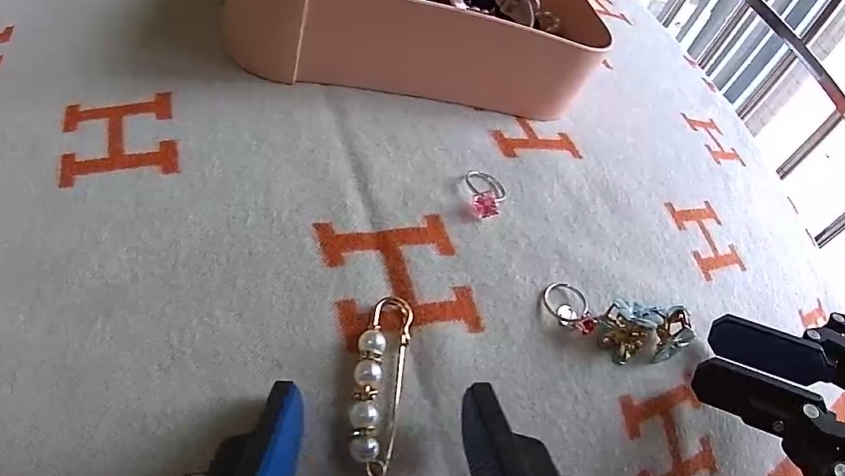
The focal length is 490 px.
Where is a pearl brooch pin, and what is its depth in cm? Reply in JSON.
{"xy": [379, 388], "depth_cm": 13.5}
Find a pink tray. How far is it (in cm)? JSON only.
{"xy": [426, 36], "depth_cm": 17.1}
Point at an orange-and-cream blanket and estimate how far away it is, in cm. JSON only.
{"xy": [63, 254], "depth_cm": 13.0}
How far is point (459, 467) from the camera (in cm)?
12.8
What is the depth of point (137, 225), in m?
0.141
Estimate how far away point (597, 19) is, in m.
0.199
